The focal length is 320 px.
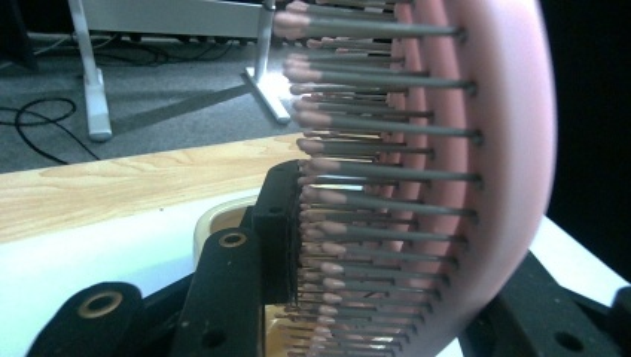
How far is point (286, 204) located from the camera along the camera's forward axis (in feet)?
0.278

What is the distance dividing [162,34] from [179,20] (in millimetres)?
139

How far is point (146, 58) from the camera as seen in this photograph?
1.645m

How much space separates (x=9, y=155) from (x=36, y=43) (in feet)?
2.375

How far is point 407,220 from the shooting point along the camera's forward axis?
0.064m

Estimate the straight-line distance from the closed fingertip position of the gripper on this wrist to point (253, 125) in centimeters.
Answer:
139.4

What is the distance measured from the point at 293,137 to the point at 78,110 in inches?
48.45

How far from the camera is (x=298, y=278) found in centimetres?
8.3

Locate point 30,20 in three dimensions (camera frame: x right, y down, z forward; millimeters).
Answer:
(-1224, -683, 1382)

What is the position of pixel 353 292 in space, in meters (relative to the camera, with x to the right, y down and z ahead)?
(0.009, 0.026, 0.074)

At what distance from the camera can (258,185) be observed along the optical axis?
328 mm

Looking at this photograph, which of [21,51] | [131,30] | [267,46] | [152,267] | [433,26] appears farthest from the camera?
[267,46]

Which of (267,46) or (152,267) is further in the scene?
(267,46)

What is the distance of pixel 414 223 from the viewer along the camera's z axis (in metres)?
0.063

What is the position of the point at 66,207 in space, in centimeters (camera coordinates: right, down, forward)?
(-20.8, 2.4, 26.8)

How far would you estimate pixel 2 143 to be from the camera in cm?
104.7

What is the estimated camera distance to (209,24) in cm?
143.7

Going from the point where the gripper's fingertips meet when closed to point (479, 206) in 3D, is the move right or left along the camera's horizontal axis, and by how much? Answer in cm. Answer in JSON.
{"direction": "right", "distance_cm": 1.8}

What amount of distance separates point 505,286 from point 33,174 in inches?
14.30

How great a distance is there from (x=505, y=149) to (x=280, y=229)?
0.052 meters

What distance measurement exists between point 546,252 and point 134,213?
16.21 inches

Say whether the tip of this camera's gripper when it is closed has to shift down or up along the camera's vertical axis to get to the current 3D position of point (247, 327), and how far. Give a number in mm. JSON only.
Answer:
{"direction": "down", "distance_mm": 16}

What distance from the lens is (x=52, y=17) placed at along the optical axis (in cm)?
140.4

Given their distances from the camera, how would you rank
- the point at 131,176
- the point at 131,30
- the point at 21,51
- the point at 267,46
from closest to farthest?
the point at 131,176 < the point at 21,51 < the point at 131,30 < the point at 267,46

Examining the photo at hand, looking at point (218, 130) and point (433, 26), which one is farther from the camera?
point (218, 130)

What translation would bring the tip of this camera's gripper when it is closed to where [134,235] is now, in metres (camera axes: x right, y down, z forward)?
(-0.146, 0.035, 0.129)

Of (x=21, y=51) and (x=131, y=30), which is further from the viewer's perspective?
(x=131, y=30)
